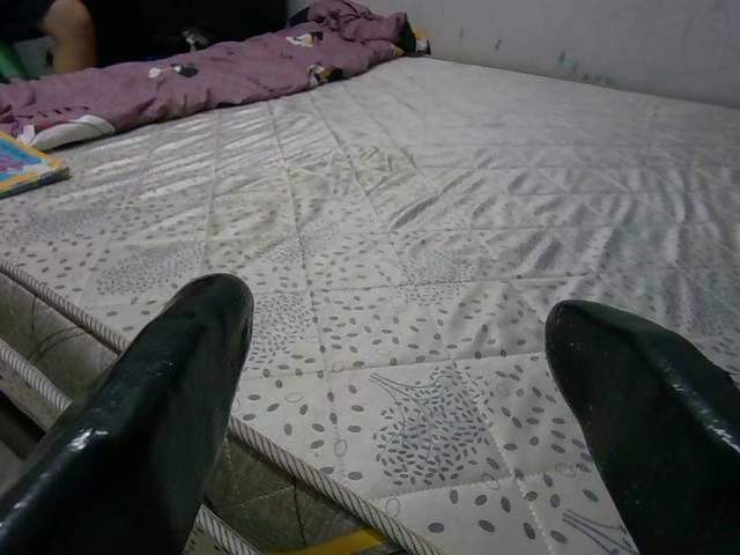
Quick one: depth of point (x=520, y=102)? 106.8 centimetres
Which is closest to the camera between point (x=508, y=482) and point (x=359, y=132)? Point (x=508, y=482)
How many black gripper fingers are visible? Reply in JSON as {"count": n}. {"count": 2}
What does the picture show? It shows a patterned, light-coloured mattress with a purple printed cloth and a colourful book on it, seen between two black gripper fingers.
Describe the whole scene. A pale quilted mattress with a grey leaf-like pattern fills most of the view, with two shiny black gripper fingers in the foreground. A crumpled purple cloth with cartoon prints lies along the far left side, and a colourful book sits at the left edge. Behind the mattress are a marked, light-coloured wall and a dark area where part of a person's bare leg can be seen.
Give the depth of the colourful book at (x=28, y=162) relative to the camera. 61.3 centimetres
